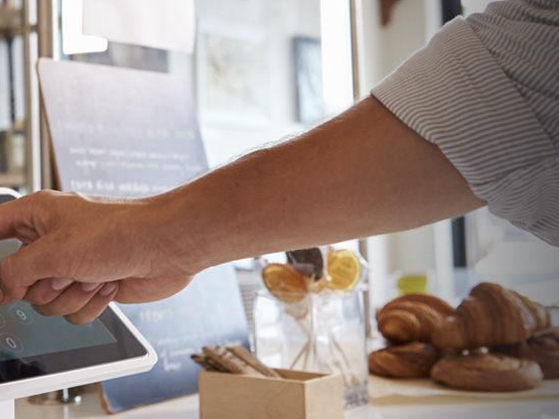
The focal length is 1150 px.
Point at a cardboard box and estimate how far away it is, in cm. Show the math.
Location: (273, 402)
Endpoints: (200, 398), (342, 407)
Apparent span = √((342 − 200)² + (407 − 398)²) = 142 px
True span ≈ 14.8 cm
Depth = focal length × true span / apparent span = 1150 × 14.8 / 142 = 119.9 cm
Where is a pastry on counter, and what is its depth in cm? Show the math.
Location: (490, 319)
Endpoints: (432, 333), (548, 309)
Apparent span = √((548 − 432)² + (333 − 309)²) = 118 px
True span ≈ 14.6 cm
Depth = focal length × true span / apparent span = 1150 × 14.6 / 118 = 142.3 cm
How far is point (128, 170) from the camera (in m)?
1.434
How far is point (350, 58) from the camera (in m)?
1.916
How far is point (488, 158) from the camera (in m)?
0.779
